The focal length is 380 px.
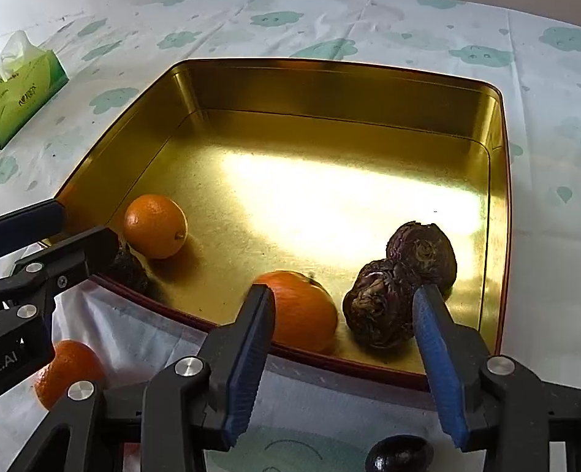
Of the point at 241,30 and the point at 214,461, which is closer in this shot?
the point at 214,461

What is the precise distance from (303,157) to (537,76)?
0.232m

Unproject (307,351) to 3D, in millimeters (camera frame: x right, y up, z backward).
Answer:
(5, -40, -125)

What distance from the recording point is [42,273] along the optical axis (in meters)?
0.117

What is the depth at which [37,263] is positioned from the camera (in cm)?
12.2

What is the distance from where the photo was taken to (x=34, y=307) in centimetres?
9.7

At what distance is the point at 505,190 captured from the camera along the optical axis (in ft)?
0.482

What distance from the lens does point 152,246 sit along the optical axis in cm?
19.8

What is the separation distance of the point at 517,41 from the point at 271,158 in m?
0.291

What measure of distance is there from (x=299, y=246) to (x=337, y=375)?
2.96 inches

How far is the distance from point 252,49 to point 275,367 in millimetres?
320

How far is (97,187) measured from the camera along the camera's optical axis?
227 mm

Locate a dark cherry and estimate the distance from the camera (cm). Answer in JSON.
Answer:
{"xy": [399, 466], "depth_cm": 11.8}

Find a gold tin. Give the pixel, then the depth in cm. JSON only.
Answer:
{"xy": [345, 89], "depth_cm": 23.7}

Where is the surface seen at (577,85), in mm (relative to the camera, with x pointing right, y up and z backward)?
(260, 134, -250)

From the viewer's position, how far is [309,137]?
258 millimetres

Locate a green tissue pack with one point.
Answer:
[21,89]

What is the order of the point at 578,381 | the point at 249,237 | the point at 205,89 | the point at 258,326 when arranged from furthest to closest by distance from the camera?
the point at 205,89
the point at 249,237
the point at 578,381
the point at 258,326

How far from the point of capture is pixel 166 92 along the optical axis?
0.263 m

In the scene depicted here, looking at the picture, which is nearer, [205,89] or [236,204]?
[236,204]
